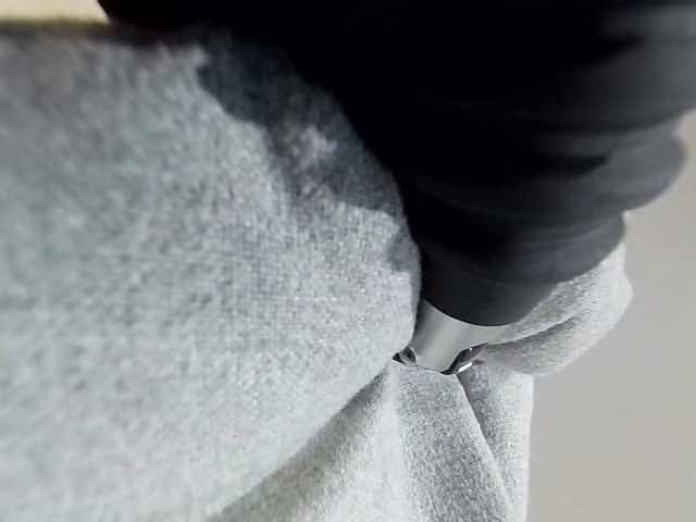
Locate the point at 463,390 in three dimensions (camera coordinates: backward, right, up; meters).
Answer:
(-0.112, 0.036, -0.041)

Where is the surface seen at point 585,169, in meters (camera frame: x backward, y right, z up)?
(-0.048, 0.033, 0.015)

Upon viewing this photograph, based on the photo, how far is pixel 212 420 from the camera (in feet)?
0.180

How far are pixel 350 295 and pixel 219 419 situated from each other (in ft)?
0.101

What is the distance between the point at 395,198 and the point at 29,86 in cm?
5.3

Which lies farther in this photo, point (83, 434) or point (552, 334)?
point (552, 334)

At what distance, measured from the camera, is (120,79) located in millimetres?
40

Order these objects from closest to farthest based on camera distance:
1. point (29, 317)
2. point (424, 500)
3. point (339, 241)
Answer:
1. point (29, 317)
2. point (339, 241)
3. point (424, 500)

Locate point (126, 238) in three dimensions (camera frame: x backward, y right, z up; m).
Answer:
(-0.043, -0.030, 0.004)

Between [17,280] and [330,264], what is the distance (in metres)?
0.041

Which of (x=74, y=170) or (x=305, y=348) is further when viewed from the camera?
(x=305, y=348)

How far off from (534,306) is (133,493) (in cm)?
8.1

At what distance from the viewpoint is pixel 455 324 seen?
0.075 meters

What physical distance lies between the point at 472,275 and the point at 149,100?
0.194 ft

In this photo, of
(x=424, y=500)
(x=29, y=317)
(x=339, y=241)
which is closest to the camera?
(x=29, y=317)

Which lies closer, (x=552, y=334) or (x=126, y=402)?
(x=126, y=402)

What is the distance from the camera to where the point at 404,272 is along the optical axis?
6.6 cm

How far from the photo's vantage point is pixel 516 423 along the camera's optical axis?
0.357ft

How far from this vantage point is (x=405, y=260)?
2.60 inches

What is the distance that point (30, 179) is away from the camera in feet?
0.123

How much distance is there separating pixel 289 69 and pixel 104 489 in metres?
0.067

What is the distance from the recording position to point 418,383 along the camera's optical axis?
109mm

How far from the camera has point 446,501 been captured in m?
0.092
